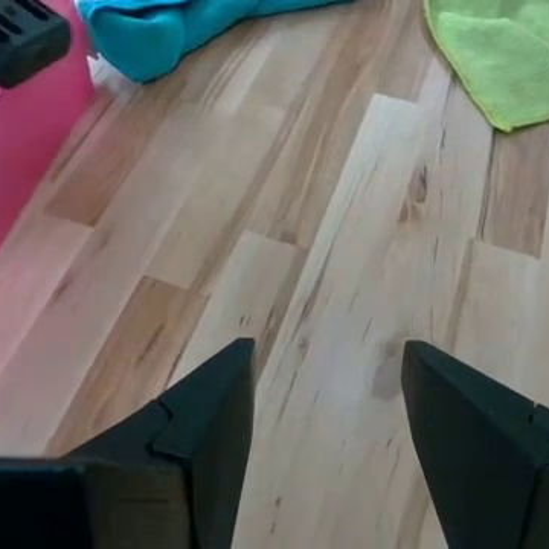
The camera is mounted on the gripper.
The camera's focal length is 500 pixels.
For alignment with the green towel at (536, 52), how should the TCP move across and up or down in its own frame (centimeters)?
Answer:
right: 16.0cm, then up: 8.8cm
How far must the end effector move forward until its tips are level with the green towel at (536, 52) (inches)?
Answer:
11.2in
